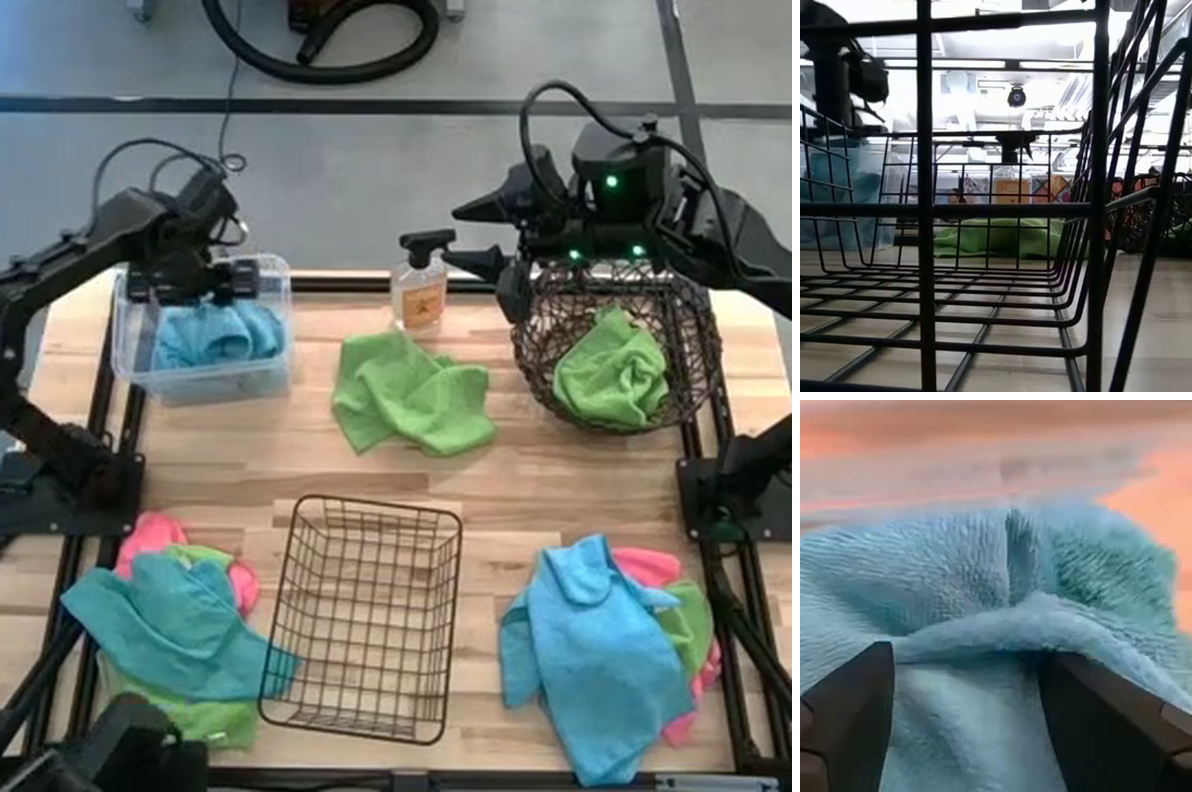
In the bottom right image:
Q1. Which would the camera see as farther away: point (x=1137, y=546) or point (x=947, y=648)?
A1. Point (x=1137, y=546)

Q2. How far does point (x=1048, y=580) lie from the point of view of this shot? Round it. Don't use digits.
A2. Thirteen centimetres

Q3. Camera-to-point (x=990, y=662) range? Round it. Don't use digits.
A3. Eleven centimetres

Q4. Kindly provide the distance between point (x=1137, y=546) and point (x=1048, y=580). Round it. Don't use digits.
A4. Three centimetres

